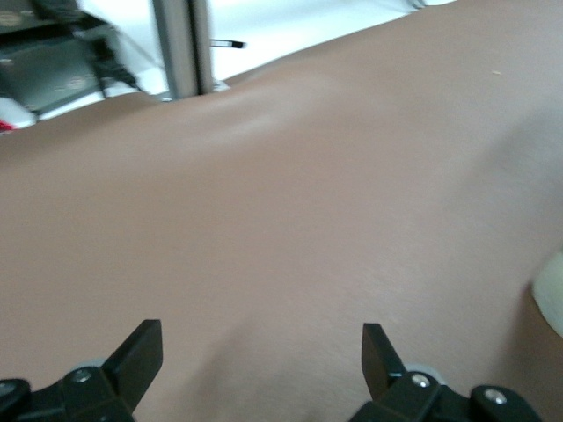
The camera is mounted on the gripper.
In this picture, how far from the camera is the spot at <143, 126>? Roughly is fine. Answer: I'd estimate 12 in.
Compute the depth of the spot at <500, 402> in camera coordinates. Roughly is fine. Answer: Estimated at 3 in.
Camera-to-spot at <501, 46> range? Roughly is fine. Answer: About 19 in.
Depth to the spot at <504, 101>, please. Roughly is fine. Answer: Somewhere near 16 in.
